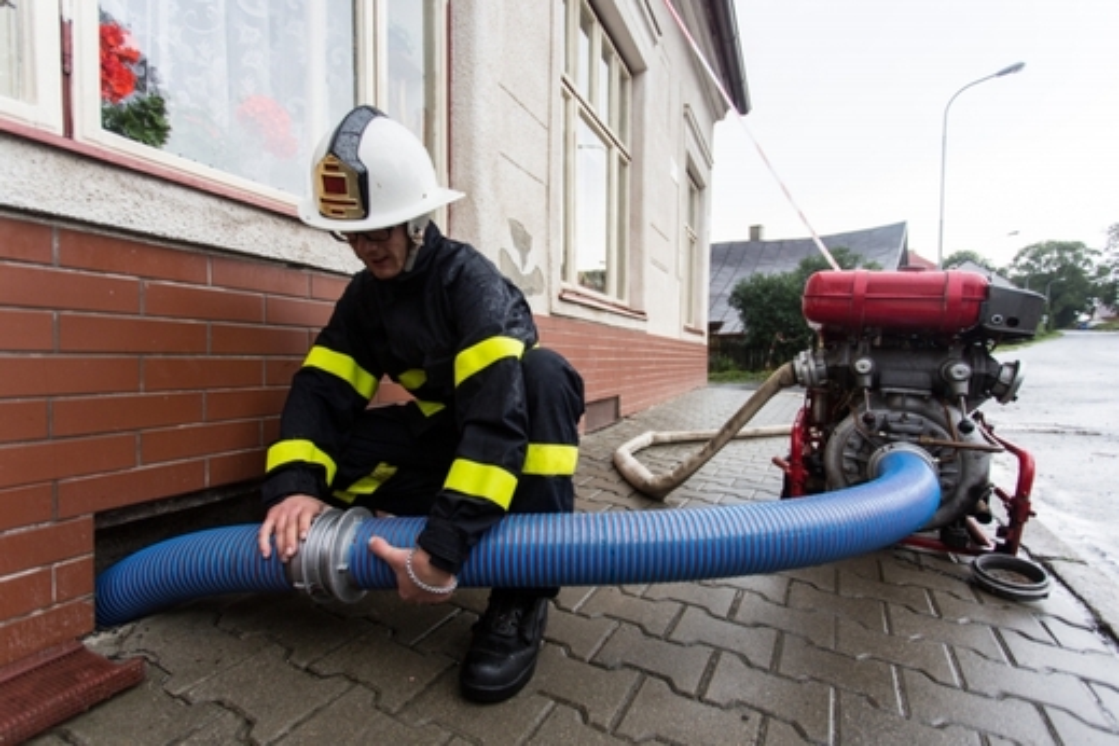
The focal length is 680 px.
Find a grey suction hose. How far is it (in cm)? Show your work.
Location: (708, 447)
Edge pixels: (628, 481), (794, 382)
Span in pixels = sqrt((794 - 628)^2 + (481 - 382)^2) = 193 px
Actual span: about 66.7 cm
Depth = focal length * actual span / span in pixels = 680 * 66.7 / 193 = 235.0 cm
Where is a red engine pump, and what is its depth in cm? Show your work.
Location: (913, 391)
Edge pixels: (861, 270), (982, 550)
Span in pixels = sqrt((982 - 861)^2 + (550 - 270)^2) = 305 px
Actual span: about 81.4 cm
Depth = focal length * actual span / span in pixels = 680 * 81.4 / 305 = 181.5 cm
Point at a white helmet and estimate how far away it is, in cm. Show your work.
Location: (371, 177)
Edge pixels: (311, 182), (460, 192)
Span in pixels = sqrt((460 - 311)^2 + (192 - 182)^2) = 149 px
Actual span: about 28.4 cm
Depth = focal length * actual span / span in pixels = 680 * 28.4 / 149 = 129.6 cm
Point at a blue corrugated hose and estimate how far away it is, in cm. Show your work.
Location: (563, 542)
Edge pixels: (98, 587), (938, 503)
Span in pixels = sqrt((938 - 98)^2 + (587 - 503)^2) = 844 px
Actual span: about 157.5 cm
Depth = focal length * actual span / span in pixels = 680 * 157.5 / 844 = 126.9 cm
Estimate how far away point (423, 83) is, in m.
2.34
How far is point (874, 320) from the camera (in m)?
1.79
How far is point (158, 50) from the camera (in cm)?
149.6
